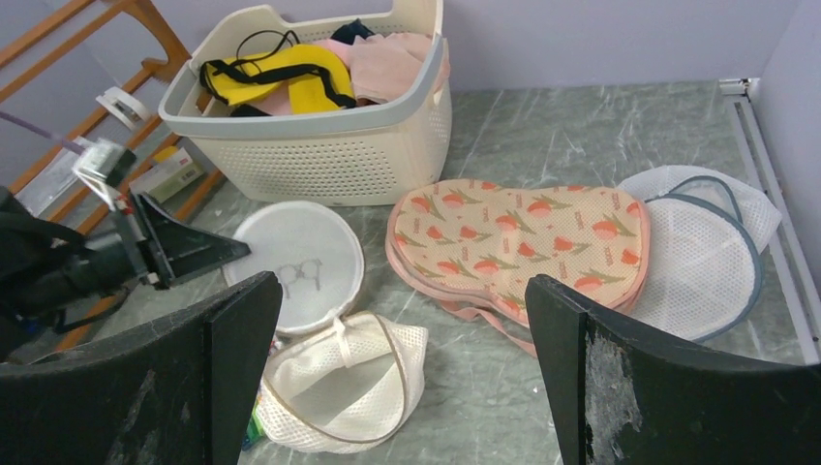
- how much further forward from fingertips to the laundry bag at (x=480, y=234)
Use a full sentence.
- The along-axis distance from the fingertips to the laundry bag at (x=480, y=234) works out to 27.0 centimeters.
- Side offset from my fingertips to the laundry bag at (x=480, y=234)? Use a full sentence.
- The left-right offset of the laundry bag at (x=480, y=234) with respect to the end effector is 8.7 centimeters right.
